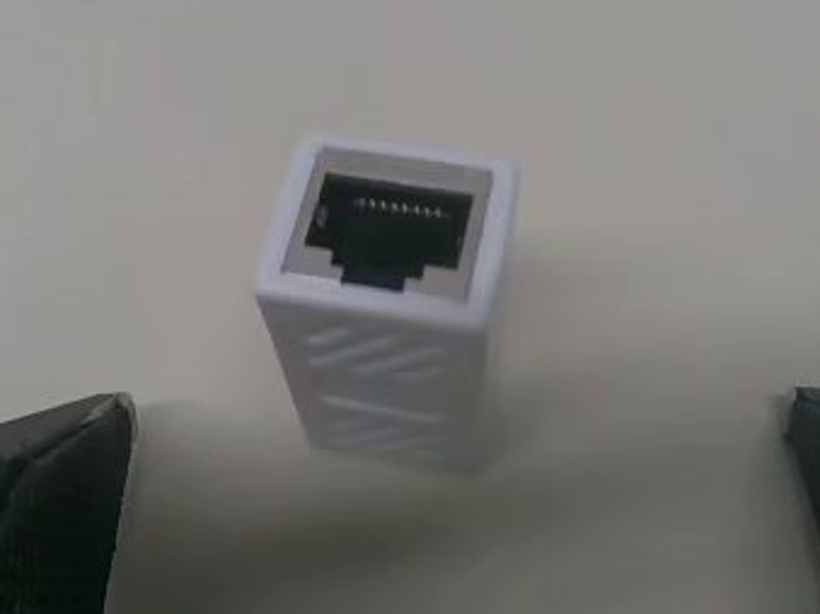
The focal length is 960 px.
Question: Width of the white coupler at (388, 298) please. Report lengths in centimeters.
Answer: 2 cm, roughly.

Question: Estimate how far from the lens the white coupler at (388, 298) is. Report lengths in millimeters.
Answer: It's roughly 77 mm from the lens.

